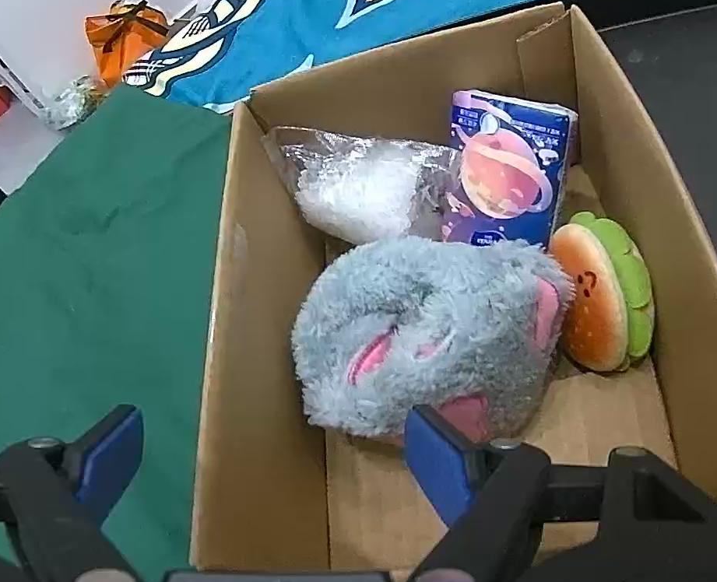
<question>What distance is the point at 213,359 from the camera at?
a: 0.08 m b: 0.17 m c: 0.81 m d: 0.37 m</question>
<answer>b</answer>
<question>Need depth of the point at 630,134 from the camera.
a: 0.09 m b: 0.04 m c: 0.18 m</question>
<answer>c</answer>
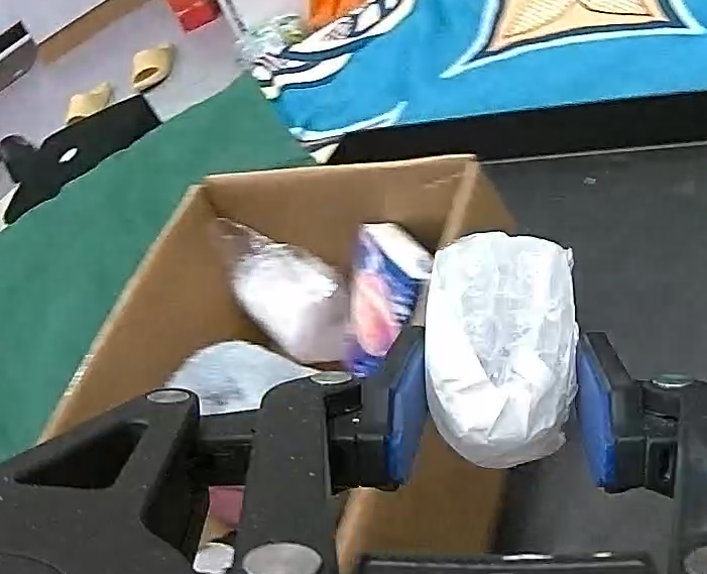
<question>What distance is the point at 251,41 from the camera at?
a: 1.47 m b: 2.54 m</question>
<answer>a</answer>
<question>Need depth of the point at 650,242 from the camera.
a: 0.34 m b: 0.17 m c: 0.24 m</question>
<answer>a</answer>
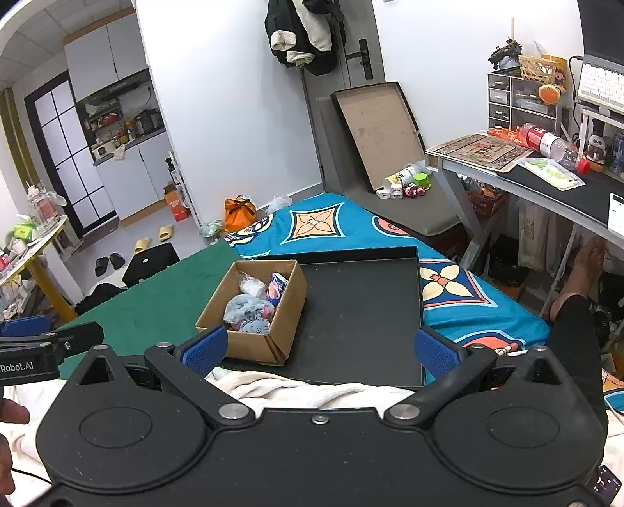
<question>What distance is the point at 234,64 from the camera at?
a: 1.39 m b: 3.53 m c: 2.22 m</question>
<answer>a</answer>
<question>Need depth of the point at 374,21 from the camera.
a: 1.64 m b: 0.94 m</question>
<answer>b</answer>
